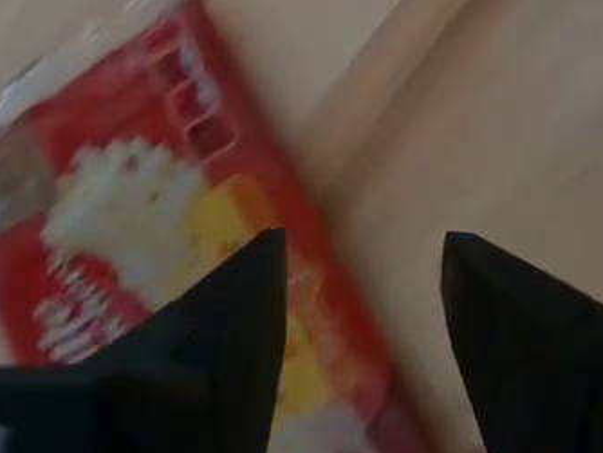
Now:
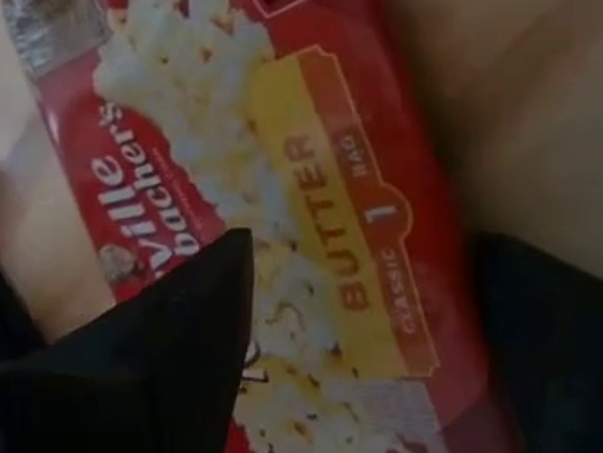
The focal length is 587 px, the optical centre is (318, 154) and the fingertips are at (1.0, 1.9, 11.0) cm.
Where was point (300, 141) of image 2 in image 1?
[237, 241]
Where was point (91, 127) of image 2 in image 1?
[36, 277]
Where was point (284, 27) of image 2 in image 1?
[214, 168]
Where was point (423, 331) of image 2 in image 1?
[340, 359]
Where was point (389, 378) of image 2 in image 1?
[322, 404]
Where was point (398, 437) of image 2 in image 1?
out of view
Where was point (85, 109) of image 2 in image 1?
[30, 263]
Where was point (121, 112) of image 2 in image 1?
[69, 258]
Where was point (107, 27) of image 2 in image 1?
[56, 193]
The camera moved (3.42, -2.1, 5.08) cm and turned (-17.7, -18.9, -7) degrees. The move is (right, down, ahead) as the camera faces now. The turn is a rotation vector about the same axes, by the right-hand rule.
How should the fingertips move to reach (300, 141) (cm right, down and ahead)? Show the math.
In image 1: (237, 241)
Lens distortion: small
Without the rotation = (237, 241) rotated by (17.7, 18.9, 7) degrees = (435, 58)
Parallax in x = 435 - 300 = 135 px
Pixels from centre = 435 - 318 = 117 px
Depth = (focal length * move right - pixels from centre * move ahead) / parallax = (587 * 3.42 - 117 * 5.08) / 135 = (2007.54 - 594.36) / 135 = 1413.18 / 135 = 10.5 cm
Right of the camera = (x - centre x) * depth / focal length = (300 - 318) * 10.5 / 587 = -0.3 cm
Down from the camera = (y - centre y) * depth / focal length = (141 - 154) * 10.5 / 587 = -0.2 cm
From the fingertips = (right, down, depth) - fingertips = (-0.3, -0.2, 10.5) - (1.0, 1.9, 11.0) = (-1.3, -2.1, -0.5) cm
Between the fingers? no
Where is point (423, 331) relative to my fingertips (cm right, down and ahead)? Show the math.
In image 1: (340, 359)
Lens distortion: small
Without the rotation = (340, 359) rotated by (17.7, 18.9, 7) degrees = (522, 188)
Parallax in y = 188 - 331 = -143 px
Pixels from centre = 188 - 154 = 34 px
Depth = (focal length * move down - pixels from centre * move ahead) / parallax = (587 * (-2.1) - 34 * 5.08) / (-143) = (-1232.7 - 172.72) / (-143) = -1405.42 / (-143) = 9.8 cm
Right of the camera = (x - centre x) * depth / focal length = (423 - 318) * 9.8 / 587 = 1.8 cm
Down from the camera = (y - centre y) * depth / focal length = (331 - 154) * 9.8 / 587 = 3.0 cm
From the fingertips = (right, down, depth) - fingertips = (1.8, 3.0, 9.8) - (1.0, 1.9, 11.0) = (0.8, 1.1, -1.2) cm
Between the fingers? yes
